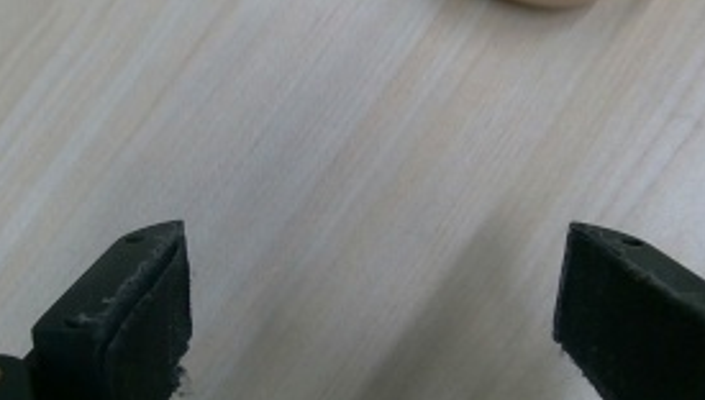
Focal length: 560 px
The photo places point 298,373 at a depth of 125 mm.
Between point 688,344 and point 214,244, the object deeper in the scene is point 214,244.
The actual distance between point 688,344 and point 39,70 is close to 152 mm.
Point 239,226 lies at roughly 132 mm from the camera.
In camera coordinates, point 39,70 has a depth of 142 mm.
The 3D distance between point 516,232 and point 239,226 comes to 65 mm.
